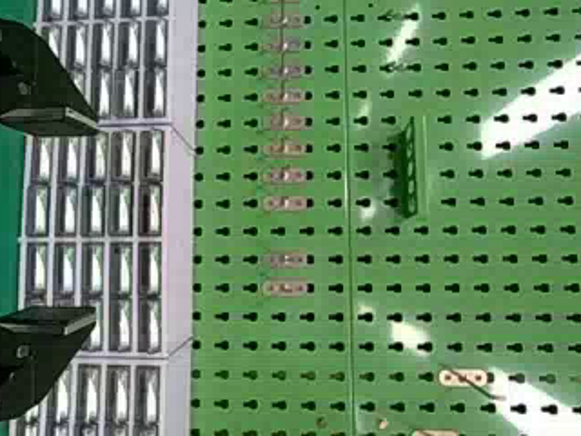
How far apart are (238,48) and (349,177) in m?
0.322

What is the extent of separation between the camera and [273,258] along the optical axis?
696 millimetres

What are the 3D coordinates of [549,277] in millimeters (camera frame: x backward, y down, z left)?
(-692, 101, -440)

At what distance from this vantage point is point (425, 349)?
27.14 inches

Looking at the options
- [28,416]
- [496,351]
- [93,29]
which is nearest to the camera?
[28,416]

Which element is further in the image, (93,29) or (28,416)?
(93,29)

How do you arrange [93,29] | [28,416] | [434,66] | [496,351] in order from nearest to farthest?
[28,416]
[93,29]
[496,351]
[434,66]

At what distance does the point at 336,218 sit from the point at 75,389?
0.482m

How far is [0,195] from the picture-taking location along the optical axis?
50.9 centimetres

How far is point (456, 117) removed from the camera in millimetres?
723

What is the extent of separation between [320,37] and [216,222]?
397 millimetres

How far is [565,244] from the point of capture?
0.698 m

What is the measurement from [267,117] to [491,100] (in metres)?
0.403

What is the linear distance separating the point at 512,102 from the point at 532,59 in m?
0.091

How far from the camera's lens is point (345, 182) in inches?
27.97

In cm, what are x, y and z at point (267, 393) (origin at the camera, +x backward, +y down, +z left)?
(-67.1, 30.3, 4.0)

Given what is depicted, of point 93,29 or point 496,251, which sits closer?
point 93,29

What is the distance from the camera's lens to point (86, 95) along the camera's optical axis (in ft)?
1.870

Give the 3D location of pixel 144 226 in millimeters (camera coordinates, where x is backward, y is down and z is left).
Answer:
(-544, 12, 208)

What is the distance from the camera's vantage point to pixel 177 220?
0.596m

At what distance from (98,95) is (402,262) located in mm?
561

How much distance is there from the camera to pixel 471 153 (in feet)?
2.349

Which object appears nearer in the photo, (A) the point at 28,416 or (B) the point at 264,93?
(A) the point at 28,416
